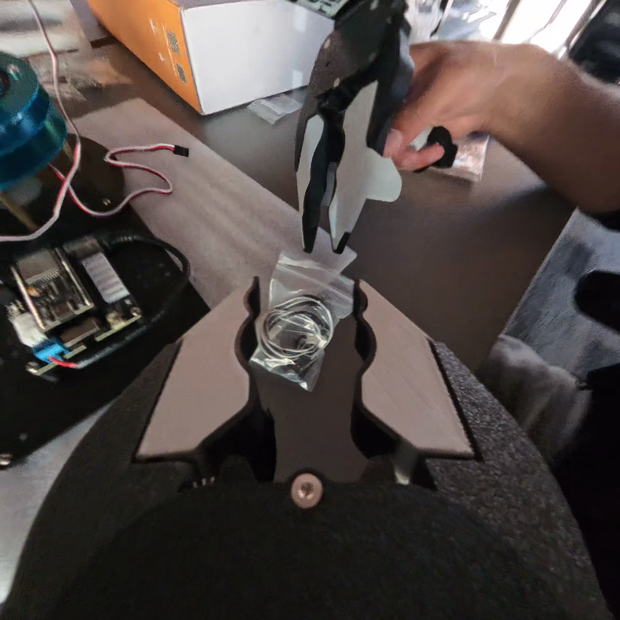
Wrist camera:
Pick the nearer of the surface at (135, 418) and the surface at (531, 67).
surface at (135, 418)
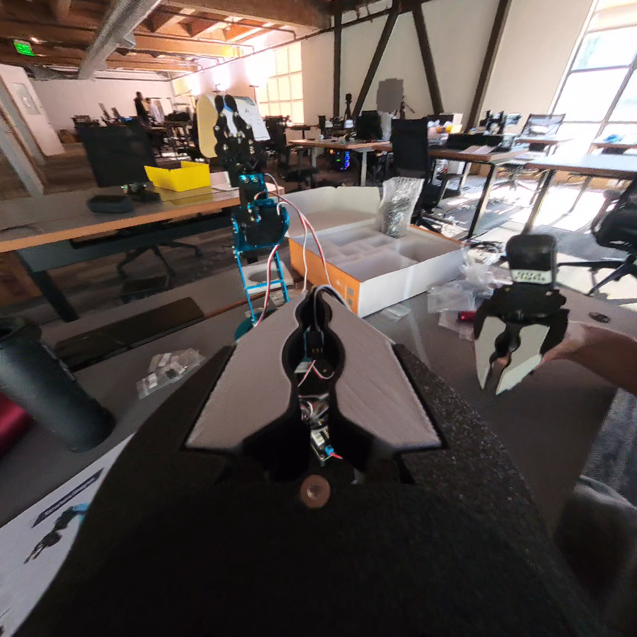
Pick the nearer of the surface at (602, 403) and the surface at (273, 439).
surface at (273, 439)
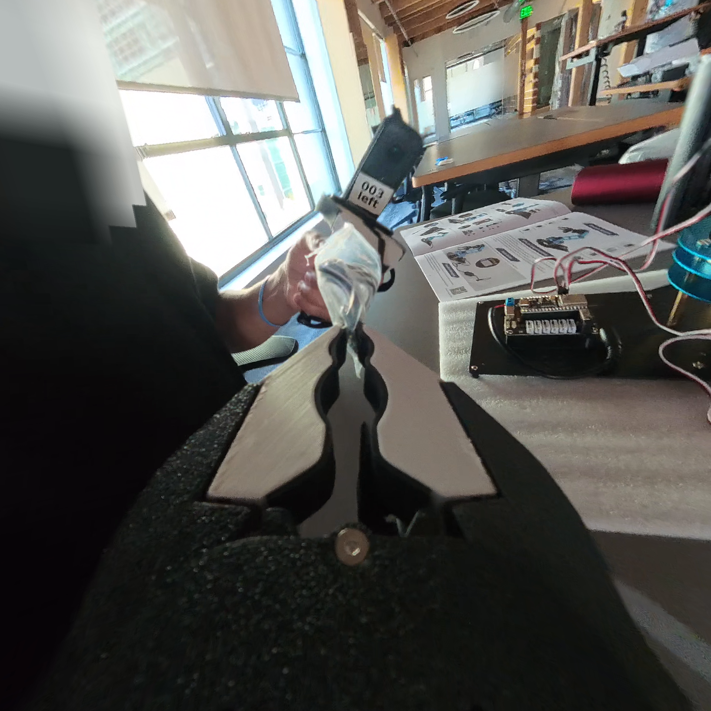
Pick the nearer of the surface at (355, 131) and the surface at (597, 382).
surface at (597, 382)
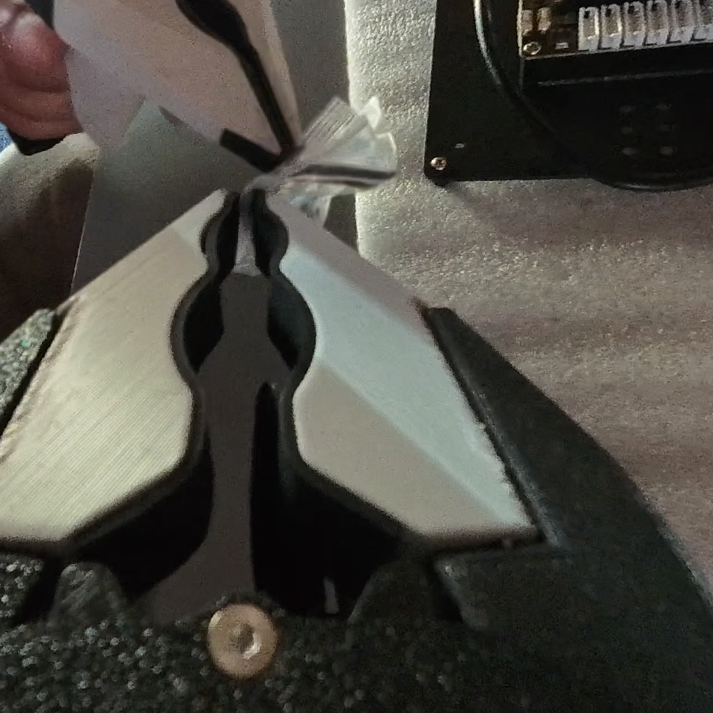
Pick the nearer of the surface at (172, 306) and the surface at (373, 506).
surface at (373, 506)
